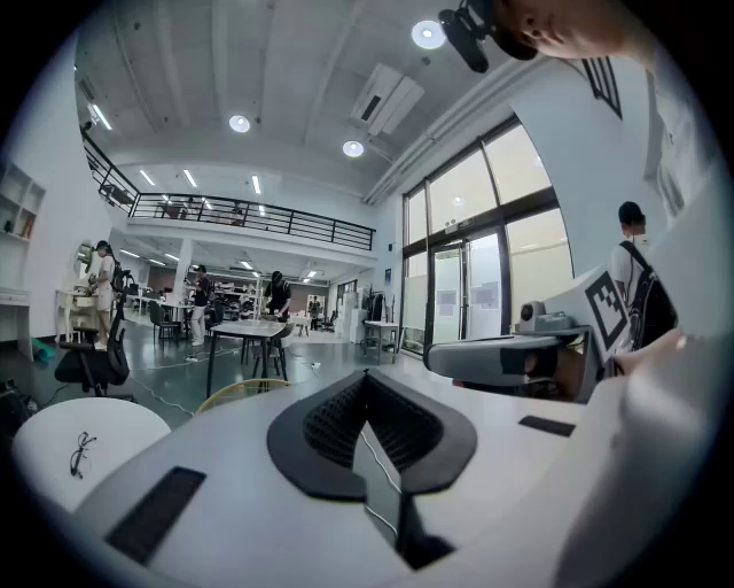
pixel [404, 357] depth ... 3.56 metres.
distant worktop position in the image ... [247, 332]
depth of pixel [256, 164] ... 3.71 metres.
